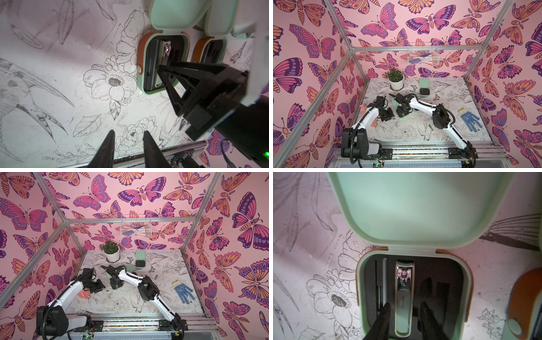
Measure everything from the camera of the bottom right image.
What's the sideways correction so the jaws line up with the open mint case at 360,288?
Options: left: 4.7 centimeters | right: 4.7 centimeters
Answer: left: 4.7 centimeters
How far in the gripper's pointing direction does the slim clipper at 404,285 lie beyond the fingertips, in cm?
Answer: 0.7 centimeters
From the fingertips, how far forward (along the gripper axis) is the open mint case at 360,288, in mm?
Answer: 9 millimeters
